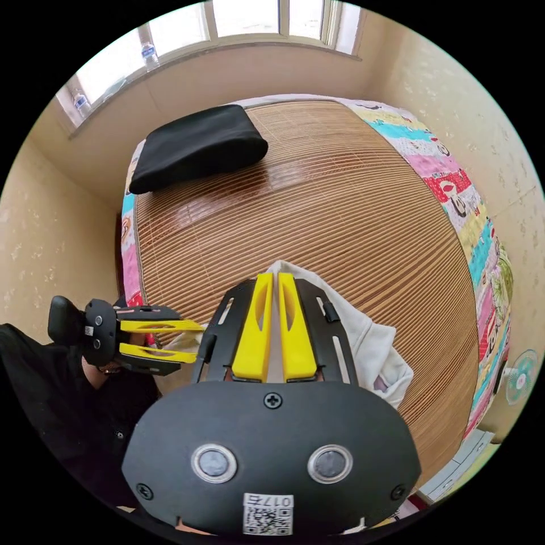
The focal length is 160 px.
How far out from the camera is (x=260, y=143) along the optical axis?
271 millimetres
